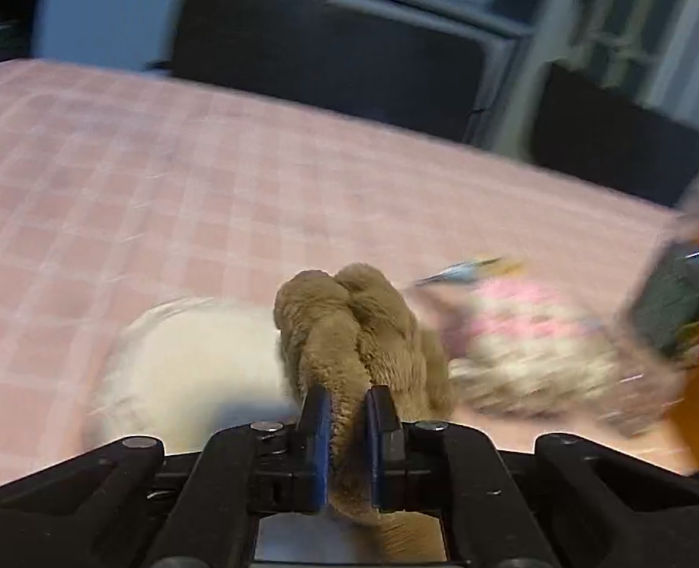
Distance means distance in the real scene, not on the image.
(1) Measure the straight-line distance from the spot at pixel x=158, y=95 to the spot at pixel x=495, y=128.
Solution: 1.809 m
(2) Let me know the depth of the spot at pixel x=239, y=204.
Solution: 0.453 m
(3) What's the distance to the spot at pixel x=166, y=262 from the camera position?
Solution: 0.367 m
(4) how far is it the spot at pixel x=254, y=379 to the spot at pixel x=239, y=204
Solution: 0.188 m
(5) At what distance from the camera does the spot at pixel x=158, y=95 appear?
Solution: 0.594 m
